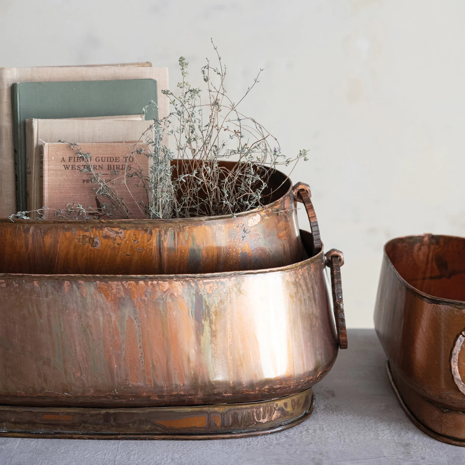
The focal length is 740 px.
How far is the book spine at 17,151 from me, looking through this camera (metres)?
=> 0.821 m
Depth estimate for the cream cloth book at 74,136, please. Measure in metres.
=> 0.804 m
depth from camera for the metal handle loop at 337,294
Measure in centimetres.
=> 75.4 cm
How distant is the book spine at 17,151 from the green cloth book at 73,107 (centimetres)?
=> 7.9 cm
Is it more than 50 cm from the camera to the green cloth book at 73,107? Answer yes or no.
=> yes
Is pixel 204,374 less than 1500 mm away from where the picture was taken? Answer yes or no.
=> yes
